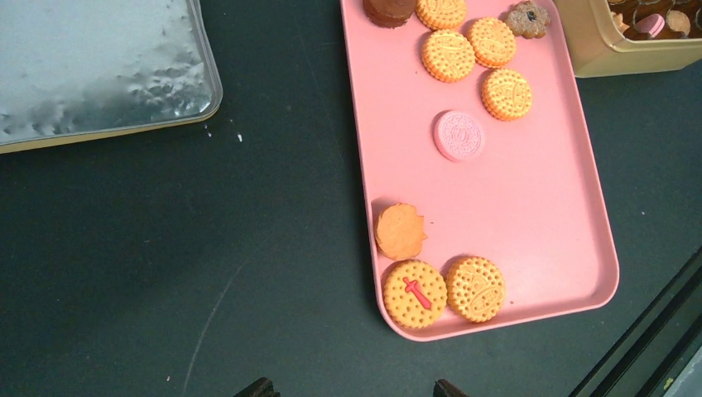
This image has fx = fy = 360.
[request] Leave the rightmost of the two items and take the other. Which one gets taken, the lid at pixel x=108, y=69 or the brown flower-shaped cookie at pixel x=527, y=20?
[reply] The lid.
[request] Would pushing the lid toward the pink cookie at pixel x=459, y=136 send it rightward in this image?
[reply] Yes.
